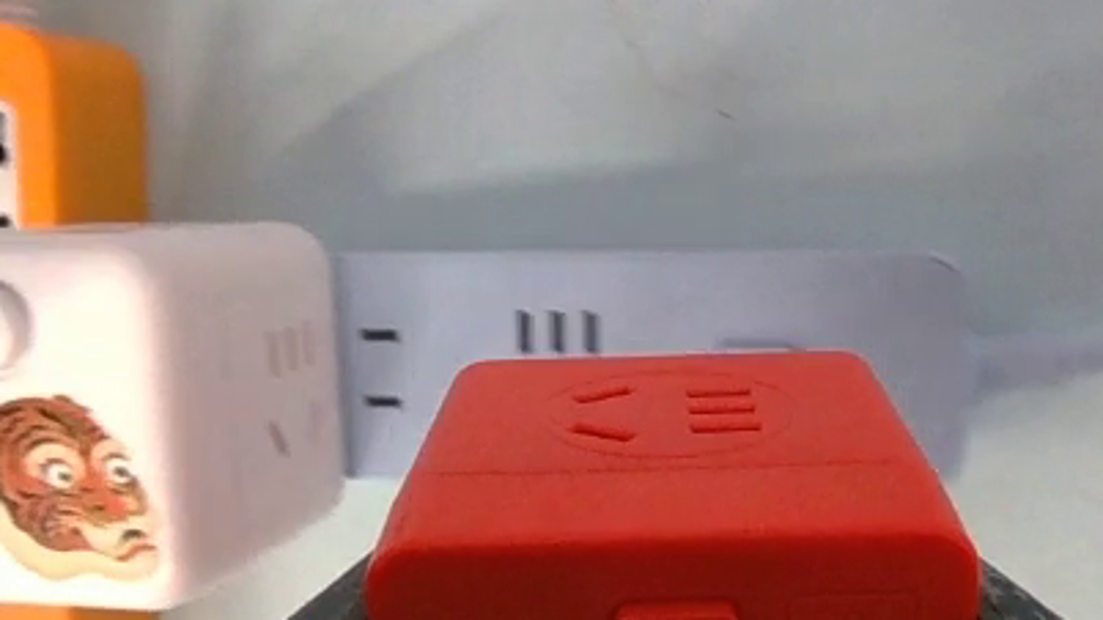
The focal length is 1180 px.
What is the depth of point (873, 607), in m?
0.112
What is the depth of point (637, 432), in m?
0.134
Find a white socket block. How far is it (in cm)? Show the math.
Pixel: (89, 368)
Edge pixels: (82, 229), (97, 604)
Span in pixels = √((97 - 82)² + (604 - 229)²) = 375 px
Physical span ≈ 5.6 cm
Depth = focal length × physical span / span in pixels = 1180 × 5.6 / 375 = 17.6 cm
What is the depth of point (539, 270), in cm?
22.4
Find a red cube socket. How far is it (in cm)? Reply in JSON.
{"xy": [679, 569], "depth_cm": 11.0}
